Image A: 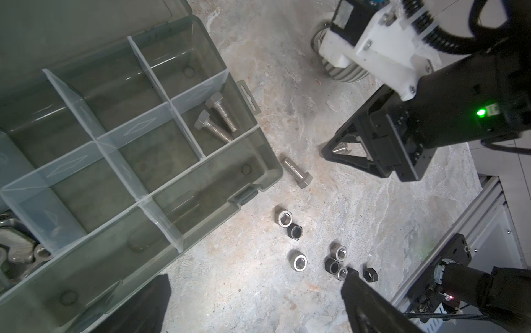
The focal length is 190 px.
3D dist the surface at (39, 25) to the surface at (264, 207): 31.9cm
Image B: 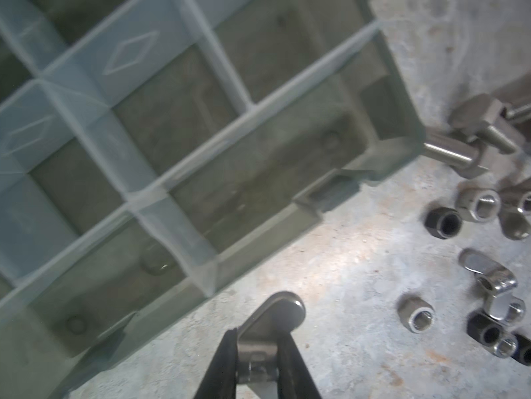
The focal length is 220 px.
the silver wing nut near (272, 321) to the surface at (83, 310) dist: 16.9cm
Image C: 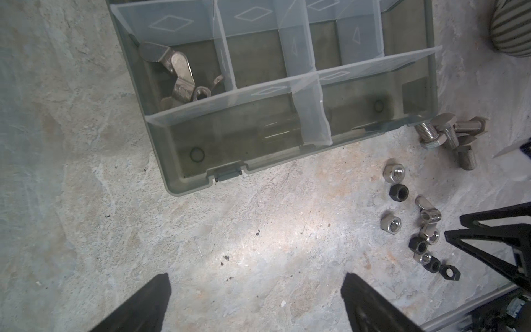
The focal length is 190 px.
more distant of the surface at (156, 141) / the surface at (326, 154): the surface at (326, 154)
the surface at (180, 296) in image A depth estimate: 23.7cm
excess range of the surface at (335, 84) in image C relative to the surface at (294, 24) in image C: 5.9cm
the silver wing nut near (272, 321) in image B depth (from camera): 8.8cm
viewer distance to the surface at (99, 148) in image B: 10.5cm
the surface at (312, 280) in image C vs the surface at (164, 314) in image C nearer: the surface at (164, 314) in image C
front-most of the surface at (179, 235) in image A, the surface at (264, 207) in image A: the surface at (179, 235) in image A
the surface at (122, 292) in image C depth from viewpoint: 20.1cm
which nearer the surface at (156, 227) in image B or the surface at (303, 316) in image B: the surface at (303, 316) in image B
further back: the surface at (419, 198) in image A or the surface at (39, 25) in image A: the surface at (419, 198) in image A
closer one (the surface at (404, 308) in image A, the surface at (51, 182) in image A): the surface at (51, 182) in image A
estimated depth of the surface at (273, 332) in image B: 8.9cm
